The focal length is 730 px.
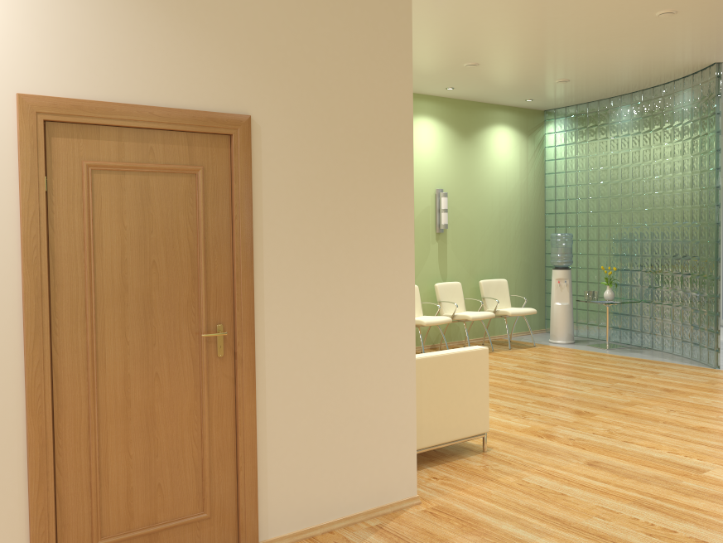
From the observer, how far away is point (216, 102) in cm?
340

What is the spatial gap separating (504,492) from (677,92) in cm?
637

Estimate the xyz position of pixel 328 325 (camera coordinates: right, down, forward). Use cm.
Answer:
(-17, 28, 382)

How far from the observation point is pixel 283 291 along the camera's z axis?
3.65 m

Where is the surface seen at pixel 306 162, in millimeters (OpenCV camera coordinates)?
(-280, -553, 3703)

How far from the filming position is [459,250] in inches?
396

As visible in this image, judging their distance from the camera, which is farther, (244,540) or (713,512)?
(713,512)

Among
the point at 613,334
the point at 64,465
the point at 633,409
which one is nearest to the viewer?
the point at 64,465

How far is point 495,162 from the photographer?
34.2 feet

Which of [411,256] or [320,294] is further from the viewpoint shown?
[411,256]

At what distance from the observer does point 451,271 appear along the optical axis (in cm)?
999

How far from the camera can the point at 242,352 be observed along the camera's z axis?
138 inches

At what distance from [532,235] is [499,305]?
1434 mm

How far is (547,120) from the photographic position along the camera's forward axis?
1097 centimetres

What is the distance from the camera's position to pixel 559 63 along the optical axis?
25.9 feet

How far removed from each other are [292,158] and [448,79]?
18.0ft

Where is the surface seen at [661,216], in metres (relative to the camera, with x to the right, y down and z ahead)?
(3.77, -0.69, 9.22)

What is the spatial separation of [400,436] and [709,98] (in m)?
6.12

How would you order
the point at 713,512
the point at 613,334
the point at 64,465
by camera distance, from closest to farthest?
the point at 64,465 → the point at 713,512 → the point at 613,334

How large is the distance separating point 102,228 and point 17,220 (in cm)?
33

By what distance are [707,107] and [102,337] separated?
7.40m

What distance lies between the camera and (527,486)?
4495 millimetres
